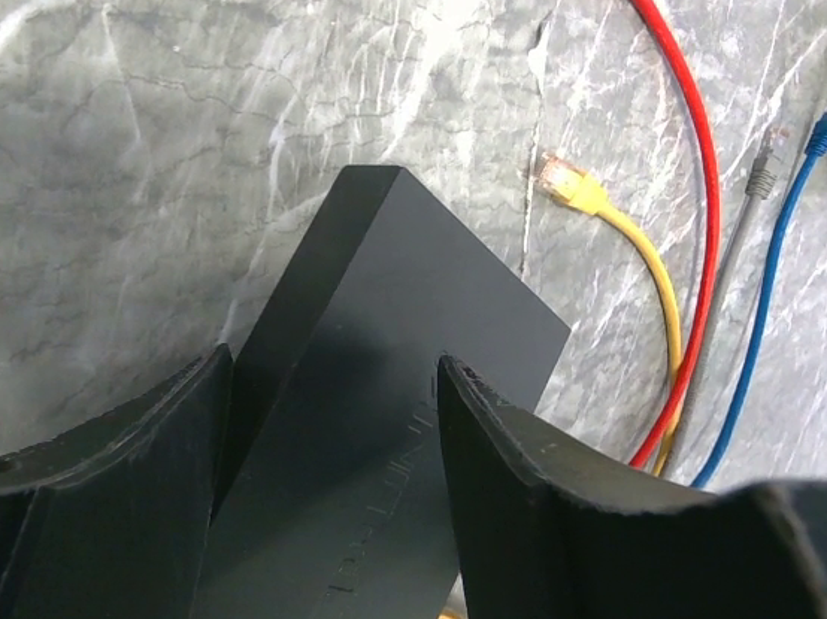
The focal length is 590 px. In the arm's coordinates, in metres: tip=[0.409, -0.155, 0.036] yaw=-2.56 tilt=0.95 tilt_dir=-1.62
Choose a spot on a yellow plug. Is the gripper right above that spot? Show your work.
Yellow plug: pixel (562, 181)
Spot straight below the gripper: (336, 367)
Error right in the picture ≈ 0.116 m
Error up in the picture ≈ 0.049 m
Picture right, in the arm's axes = (cos(yaw), sin(yaw)) = (cos(-2.56), sin(-2.56)) = (-0.836, -0.549)
Picture up, in the arm's axes = (-sin(yaw), cos(yaw)) = (0.549, -0.836)
Move = error right × picture right + error up × picture up = 0.116 × (-0.836, -0.549) + 0.049 × (0.549, -0.836) = (-0.070, -0.105) m
Goal = tip + move = (0.409, -0.155) + (-0.070, -0.105) = (0.339, -0.260) m
Distance to move = √((-0.070)² + (-0.105)²) = 0.126 m
Lined up (within 0.02 m)? 0.126 ≥ 0.02, so no
